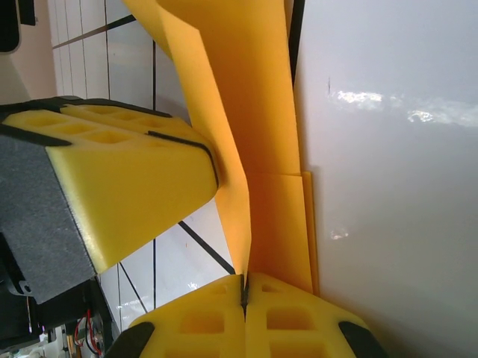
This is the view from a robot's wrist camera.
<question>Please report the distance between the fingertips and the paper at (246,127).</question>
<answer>About 0.051 m.</answer>
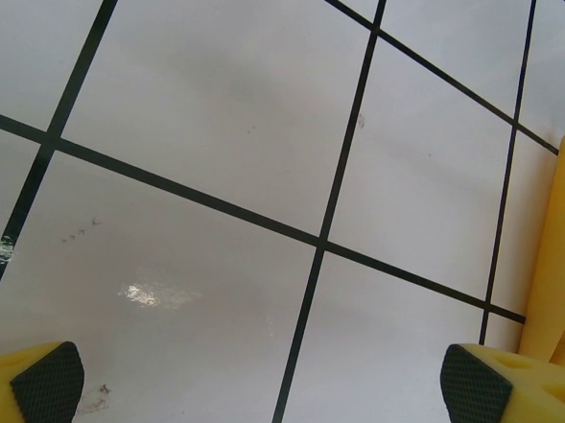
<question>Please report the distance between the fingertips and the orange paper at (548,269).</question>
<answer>About 0.181 m.</answer>
